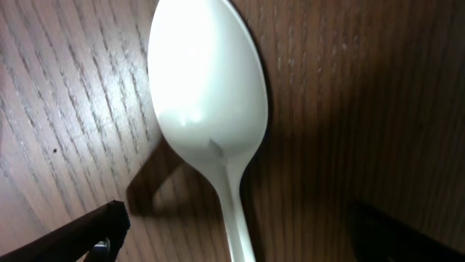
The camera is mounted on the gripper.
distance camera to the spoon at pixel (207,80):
74 millimeters
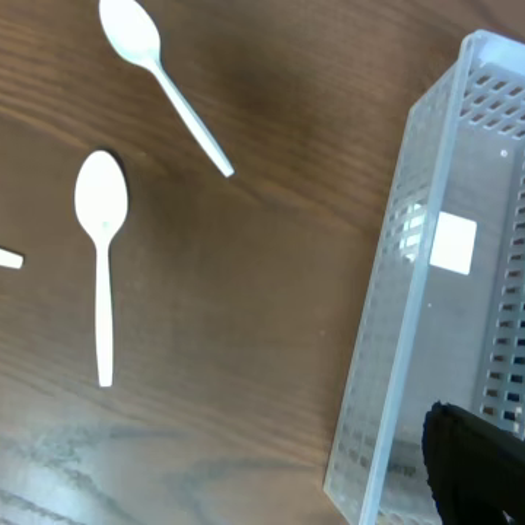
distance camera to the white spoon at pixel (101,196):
350 millimeters
